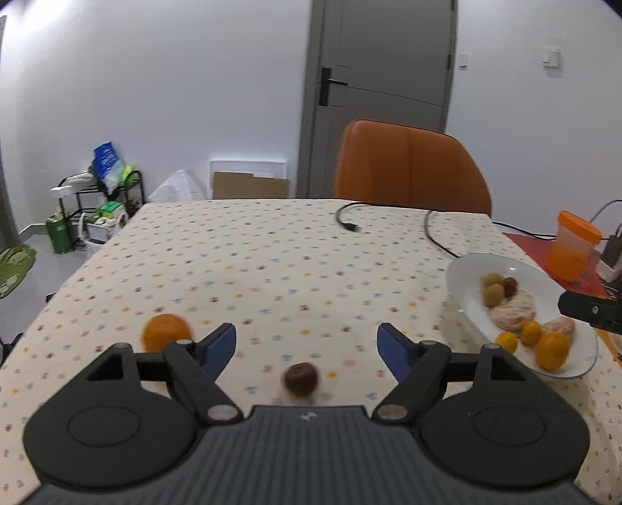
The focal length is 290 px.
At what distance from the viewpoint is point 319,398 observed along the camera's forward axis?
192mm

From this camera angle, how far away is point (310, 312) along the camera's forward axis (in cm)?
27.2

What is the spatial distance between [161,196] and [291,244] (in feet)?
4.467

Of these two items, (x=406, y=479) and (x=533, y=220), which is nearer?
(x=406, y=479)

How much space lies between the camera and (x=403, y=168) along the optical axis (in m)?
0.656

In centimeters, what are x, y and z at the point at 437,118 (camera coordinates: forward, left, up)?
(150.8, -78.9, 86.6)

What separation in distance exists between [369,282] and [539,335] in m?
0.201

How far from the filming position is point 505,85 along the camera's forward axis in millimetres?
931

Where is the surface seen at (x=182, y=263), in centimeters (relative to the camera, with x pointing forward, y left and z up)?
(32.0, 15.0, -0.6)

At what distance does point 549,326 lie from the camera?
23.1cm

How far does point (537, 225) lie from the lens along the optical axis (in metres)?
0.868

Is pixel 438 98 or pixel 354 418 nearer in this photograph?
pixel 354 418

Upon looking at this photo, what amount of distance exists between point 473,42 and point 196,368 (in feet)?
6.049

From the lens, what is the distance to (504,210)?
1.078 metres

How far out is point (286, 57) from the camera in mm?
1308

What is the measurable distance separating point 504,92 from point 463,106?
0.373m

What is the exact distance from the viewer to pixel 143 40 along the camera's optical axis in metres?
1.129

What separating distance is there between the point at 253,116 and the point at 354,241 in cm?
138.2

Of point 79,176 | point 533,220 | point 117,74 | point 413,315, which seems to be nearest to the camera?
point 413,315

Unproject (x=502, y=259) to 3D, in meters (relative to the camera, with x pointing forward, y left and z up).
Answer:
(0.322, -0.255, 0.000)

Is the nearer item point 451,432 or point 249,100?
point 451,432

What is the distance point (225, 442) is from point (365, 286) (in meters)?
0.275

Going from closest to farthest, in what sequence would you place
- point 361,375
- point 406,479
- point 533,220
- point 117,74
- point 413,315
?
1. point 406,479
2. point 361,375
3. point 413,315
4. point 533,220
5. point 117,74
